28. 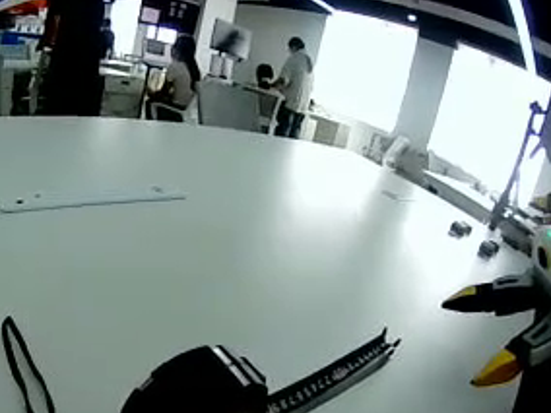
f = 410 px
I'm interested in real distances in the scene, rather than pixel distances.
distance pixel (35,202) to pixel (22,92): 304.0 centimetres
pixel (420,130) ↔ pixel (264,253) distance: 554.3 centimetres
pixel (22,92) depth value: 280.7 centimetres
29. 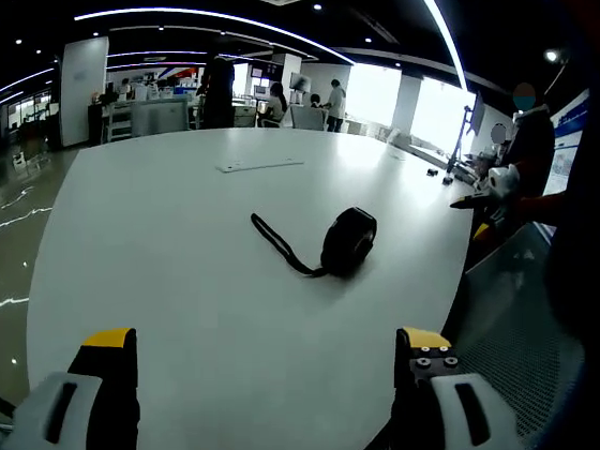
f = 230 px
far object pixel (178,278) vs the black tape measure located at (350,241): the black tape measure located at (350,241)
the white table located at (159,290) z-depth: 21.8 centimetres
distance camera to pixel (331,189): 58.9 centimetres
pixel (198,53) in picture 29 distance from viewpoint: 466.5 centimetres
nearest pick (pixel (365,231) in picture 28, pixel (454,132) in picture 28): pixel (365,231) in picture 28
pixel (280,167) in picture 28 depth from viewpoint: 114.3 centimetres
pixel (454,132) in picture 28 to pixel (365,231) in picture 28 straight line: 510.3 centimetres
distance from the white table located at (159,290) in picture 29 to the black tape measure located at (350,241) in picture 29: 24.5 centimetres
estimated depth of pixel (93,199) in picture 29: 32.6 centimetres
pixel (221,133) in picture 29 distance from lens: 96.8 centimetres
